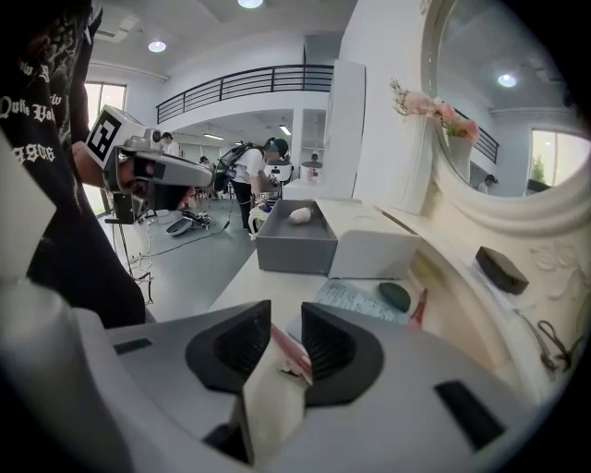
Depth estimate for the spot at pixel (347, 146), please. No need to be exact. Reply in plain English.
Depth: 951mm.
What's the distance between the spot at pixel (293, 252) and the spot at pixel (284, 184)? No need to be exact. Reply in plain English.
Just about 2608mm.
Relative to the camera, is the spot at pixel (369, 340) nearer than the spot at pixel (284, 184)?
Yep
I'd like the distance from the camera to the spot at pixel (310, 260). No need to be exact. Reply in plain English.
Approximately 197mm.
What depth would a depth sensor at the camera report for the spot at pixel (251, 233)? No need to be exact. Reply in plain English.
The depth is 1902mm.
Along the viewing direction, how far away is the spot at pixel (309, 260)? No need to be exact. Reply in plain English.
That's 196mm.
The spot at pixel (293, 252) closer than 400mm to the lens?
Yep
